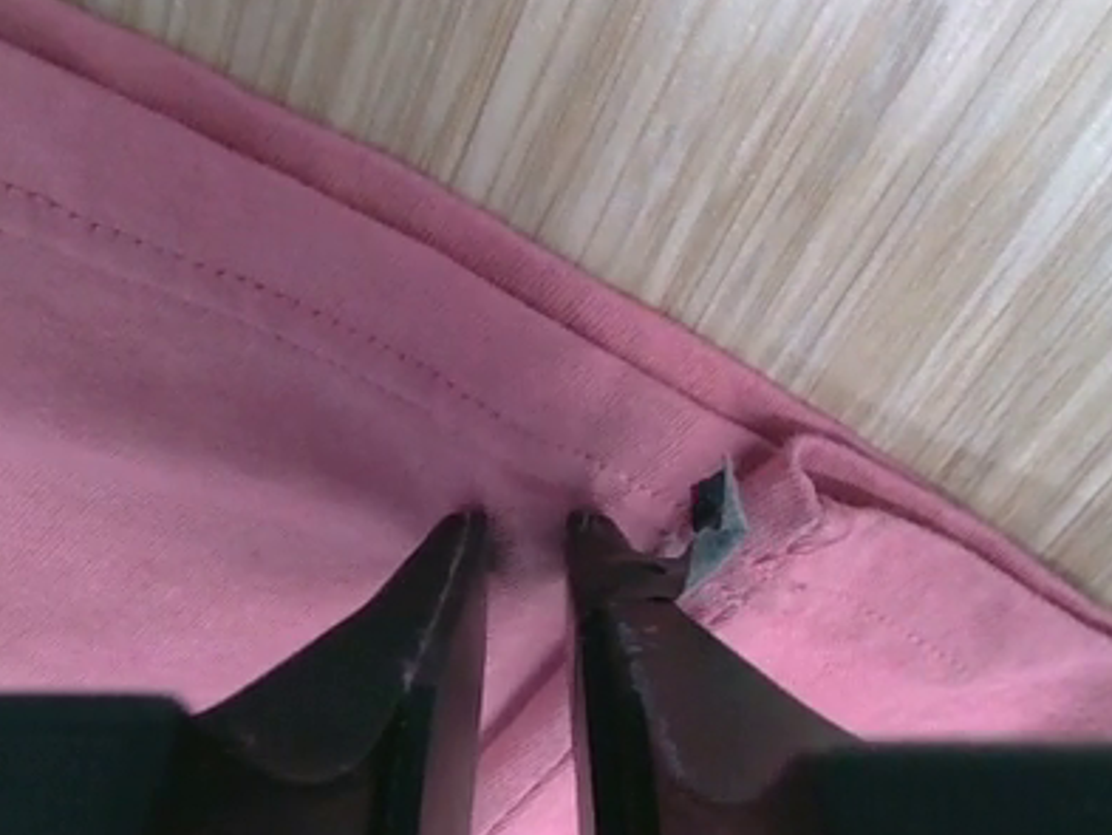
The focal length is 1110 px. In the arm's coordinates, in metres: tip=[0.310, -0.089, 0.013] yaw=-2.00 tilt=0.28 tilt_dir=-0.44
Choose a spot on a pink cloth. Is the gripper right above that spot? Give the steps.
Pink cloth: at (60, 369)
Going straight down, the gripper lands at: (524, 545)
Error right in the image ≈ -0.054 m
Error up in the image ≈ 0.030 m
Image right, in the arm's axes = (cos(yaw), sin(yaw)) = (cos(-2.00), sin(-2.00)) = (-0.416, -0.909)
Image up, in the arm's axes = (-sin(yaw), cos(yaw)) = (0.909, -0.416)
Move = error right × image right + error up × image up = -0.054 × (-0.416, -0.909) + 0.030 × (0.909, -0.416) = (0.050, 0.037) m
New position = tip + move = (0.310, -0.089) + (0.050, 0.037) = (0.360, -0.052) m
Distance to move = √(0.050² + 0.037²) = 0.062 m
Lined up (within 0.02 m)? 0.062 ≥ 0.02, so no
